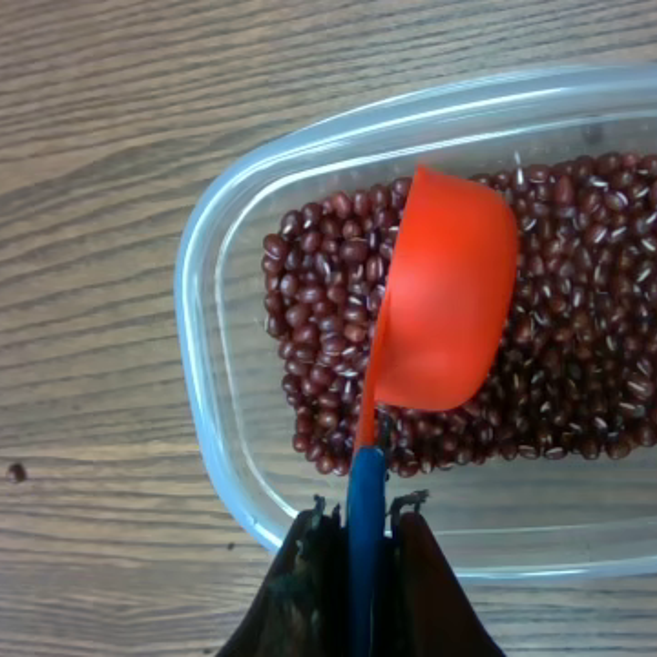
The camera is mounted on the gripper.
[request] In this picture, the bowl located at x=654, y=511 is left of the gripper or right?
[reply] right
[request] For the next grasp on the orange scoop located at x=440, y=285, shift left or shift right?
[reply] right
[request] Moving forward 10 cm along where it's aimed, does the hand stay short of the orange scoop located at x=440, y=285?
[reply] no
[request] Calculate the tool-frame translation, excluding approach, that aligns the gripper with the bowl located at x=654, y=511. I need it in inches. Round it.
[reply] right by 4, down by 3
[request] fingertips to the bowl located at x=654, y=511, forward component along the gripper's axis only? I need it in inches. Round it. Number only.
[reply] 4
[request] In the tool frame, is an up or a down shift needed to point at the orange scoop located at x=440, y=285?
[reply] up
